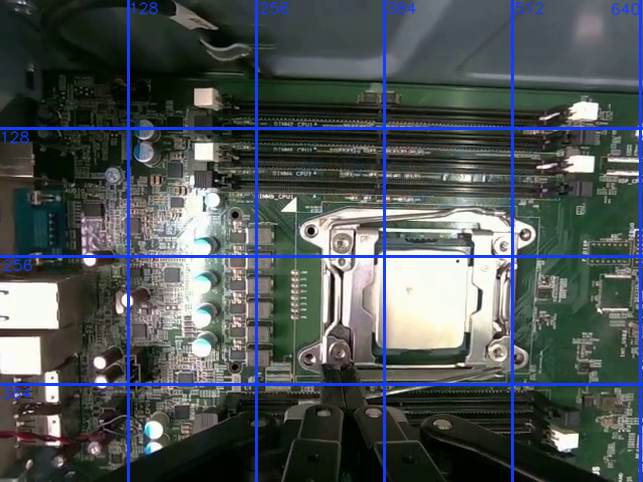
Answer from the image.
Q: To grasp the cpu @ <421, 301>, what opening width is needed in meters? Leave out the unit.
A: 0.041
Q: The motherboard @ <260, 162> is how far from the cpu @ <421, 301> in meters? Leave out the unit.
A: 0.091
